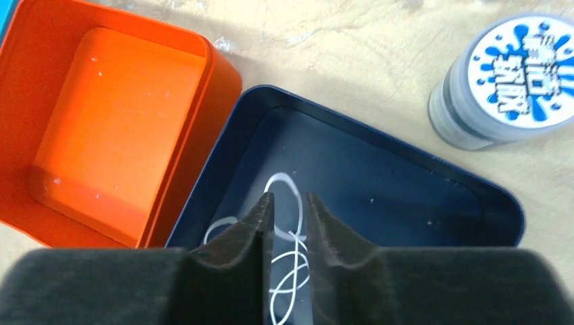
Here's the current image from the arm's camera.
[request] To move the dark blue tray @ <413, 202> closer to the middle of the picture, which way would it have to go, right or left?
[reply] left
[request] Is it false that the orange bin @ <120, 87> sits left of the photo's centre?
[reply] no
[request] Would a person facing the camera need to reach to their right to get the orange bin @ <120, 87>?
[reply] yes
